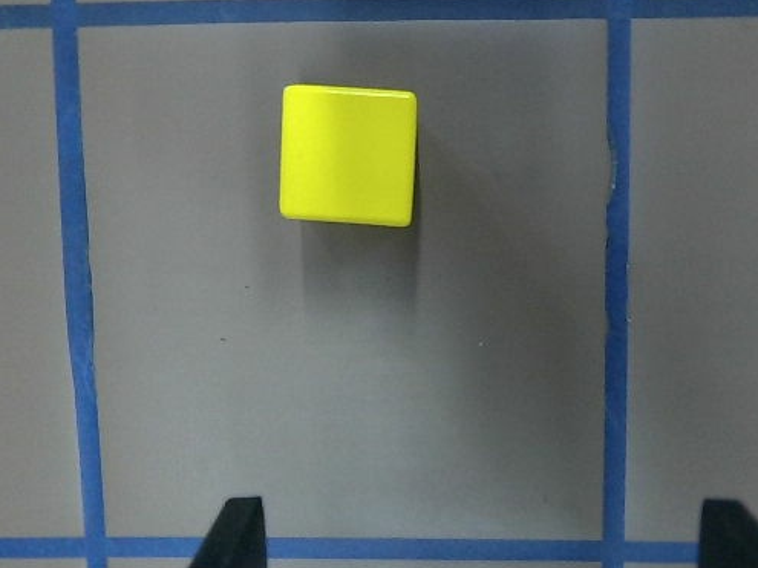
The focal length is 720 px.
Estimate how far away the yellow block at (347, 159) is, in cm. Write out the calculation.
Physical size ≈ 4.9 cm
Endpoints: (343, 221), (352, 88)
Size in pixels = sqrt((352 - 343)^2 + (221 - 88)^2) = 133 px
Depth = focal length * physical size / size in pixels = 720 * 4.9 / 133 = 26.5 cm
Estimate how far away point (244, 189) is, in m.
0.319
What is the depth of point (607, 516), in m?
0.331
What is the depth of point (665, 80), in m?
0.310
